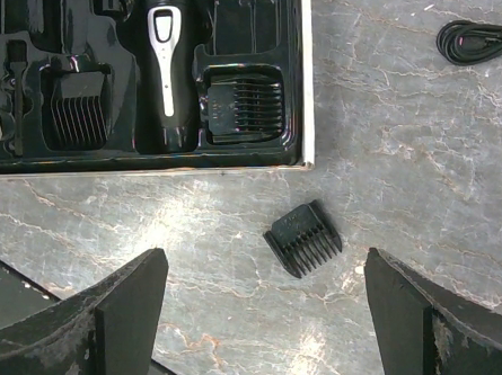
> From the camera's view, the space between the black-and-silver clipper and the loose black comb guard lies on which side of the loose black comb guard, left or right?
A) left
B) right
A)
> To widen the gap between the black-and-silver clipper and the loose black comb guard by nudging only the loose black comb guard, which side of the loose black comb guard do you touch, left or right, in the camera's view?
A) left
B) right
A)
